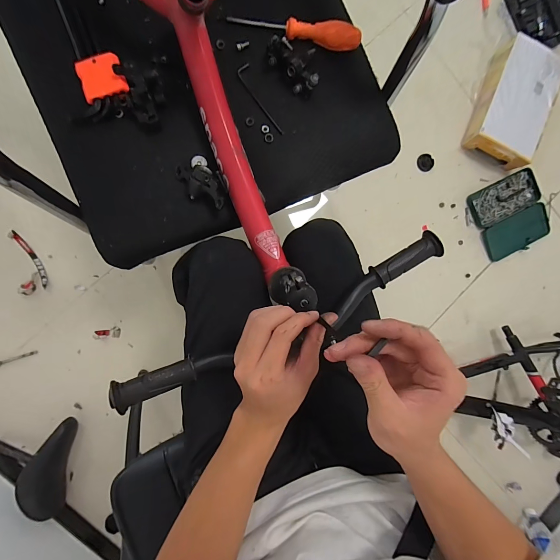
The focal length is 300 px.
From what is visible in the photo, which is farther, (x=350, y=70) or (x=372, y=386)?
(x=350, y=70)

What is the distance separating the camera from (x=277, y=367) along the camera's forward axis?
253mm

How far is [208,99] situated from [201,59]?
42mm

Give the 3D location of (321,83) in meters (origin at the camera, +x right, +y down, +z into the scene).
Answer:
(0.061, -0.287, 0.438)

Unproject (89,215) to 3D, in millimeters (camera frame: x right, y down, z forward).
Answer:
(-259, -88, 408)

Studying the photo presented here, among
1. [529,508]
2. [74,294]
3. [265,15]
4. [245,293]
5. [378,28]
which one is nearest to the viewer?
[245,293]

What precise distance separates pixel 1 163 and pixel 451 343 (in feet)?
3.69

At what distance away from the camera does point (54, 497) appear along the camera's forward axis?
0.75 meters

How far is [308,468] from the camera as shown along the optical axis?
368 millimetres

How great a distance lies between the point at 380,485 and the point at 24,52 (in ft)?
2.29

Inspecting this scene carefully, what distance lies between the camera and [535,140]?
2.982 ft

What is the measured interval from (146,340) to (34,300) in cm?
30.8

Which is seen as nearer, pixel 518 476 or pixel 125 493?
pixel 125 493

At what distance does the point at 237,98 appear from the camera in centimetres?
42.5

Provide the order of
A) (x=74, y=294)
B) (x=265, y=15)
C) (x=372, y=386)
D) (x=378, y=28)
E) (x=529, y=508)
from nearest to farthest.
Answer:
(x=372, y=386)
(x=265, y=15)
(x=74, y=294)
(x=378, y=28)
(x=529, y=508)

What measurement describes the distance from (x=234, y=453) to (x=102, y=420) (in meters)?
0.75

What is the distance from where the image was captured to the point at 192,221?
1.379 ft

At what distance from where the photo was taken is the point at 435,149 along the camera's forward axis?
0.96m

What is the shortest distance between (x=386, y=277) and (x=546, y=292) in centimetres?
105.6

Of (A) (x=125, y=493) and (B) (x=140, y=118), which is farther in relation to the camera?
(A) (x=125, y=493)

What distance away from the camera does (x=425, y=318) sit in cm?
94.7

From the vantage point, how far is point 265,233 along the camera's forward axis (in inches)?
14.96

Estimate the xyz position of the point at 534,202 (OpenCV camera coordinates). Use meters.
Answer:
(0.841, -0.257, 0.988)
